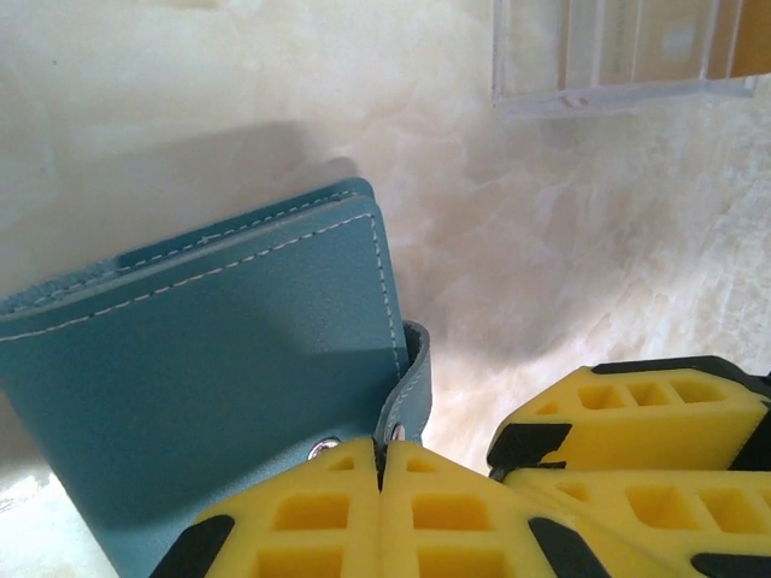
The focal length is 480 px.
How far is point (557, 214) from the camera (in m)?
0.180
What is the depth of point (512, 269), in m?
0.170
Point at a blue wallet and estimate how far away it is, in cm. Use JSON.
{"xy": [181, 370], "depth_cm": 8.1}
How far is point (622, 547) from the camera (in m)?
0.083
